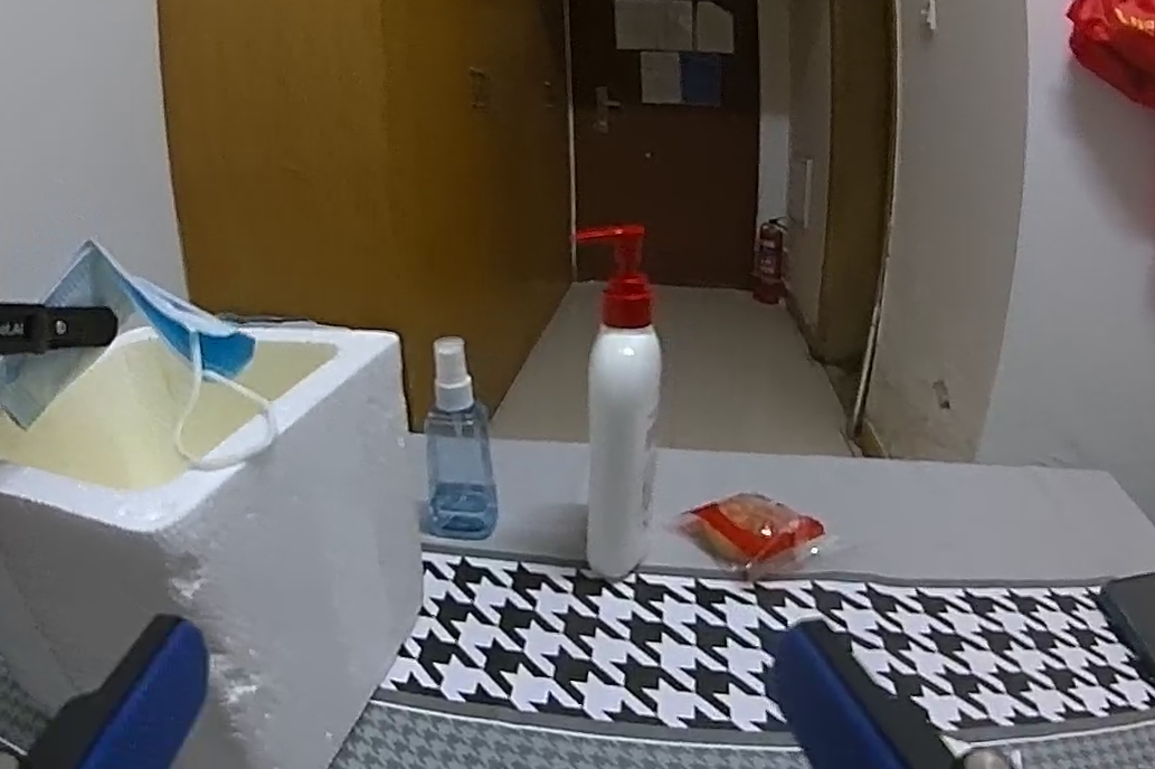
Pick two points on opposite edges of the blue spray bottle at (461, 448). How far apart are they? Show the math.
True size: about 13.1 cm
Opposite edges: (459, 540), (464, 343)
Size in the image = sqrt((464 - 459)^2 + (540 - 343)^2) = 197 px
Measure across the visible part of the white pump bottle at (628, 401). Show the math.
True size: about 3.8 cm
Opposite edges: (587, 403), (658, 400)
Size in the image = sqrt((658 - 587)^2 + (403 - 400)^2) = 71 px
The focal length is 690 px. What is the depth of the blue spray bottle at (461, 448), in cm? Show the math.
Depth = focal length * true size / size in the image = 690 * 13.1 / 197 = 45.9 cm
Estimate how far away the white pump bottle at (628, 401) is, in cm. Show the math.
Depth = focal length * true size / size in the image = 690 * 3.8 / 71 = 36.9 cm
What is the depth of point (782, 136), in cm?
325.8
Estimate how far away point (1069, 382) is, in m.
1.033
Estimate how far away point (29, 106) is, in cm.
101.3
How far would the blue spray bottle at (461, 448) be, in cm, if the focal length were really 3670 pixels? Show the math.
Depth = focal length * true size / size in the image = 3670 * 13.1 / 197 = 244.0 cm
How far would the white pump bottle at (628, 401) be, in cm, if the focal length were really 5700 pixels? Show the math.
Depth = focal length * true size / size in the image = 5700 * 3.8 / 71 = 305.1 cm
